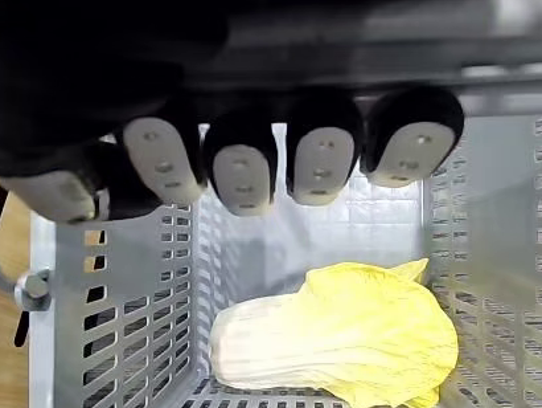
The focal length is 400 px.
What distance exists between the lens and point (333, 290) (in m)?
0.326

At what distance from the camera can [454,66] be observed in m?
0.074

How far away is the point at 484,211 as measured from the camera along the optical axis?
264 mm

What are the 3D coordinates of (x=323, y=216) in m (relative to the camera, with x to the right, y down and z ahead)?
(0.050, 0.012, 0.387)

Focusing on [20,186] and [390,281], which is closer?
[20,186]

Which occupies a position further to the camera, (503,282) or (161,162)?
(503,282)

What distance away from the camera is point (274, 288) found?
385 millimetres

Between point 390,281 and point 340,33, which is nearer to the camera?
point 340,33

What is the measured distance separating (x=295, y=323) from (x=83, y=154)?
0.899 feet

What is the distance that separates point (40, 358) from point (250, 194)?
152mm

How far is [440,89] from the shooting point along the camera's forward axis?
80 millimetres

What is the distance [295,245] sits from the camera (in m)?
0.386

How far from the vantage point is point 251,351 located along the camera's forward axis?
1.053ft

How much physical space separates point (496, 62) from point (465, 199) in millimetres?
237

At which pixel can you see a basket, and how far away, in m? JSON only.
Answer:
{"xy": [131, 329], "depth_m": 0.253}

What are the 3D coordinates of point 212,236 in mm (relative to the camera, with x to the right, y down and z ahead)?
(-58, 32, 392)

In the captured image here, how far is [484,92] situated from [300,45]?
40 millimetres

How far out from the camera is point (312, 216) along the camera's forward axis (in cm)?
38.8
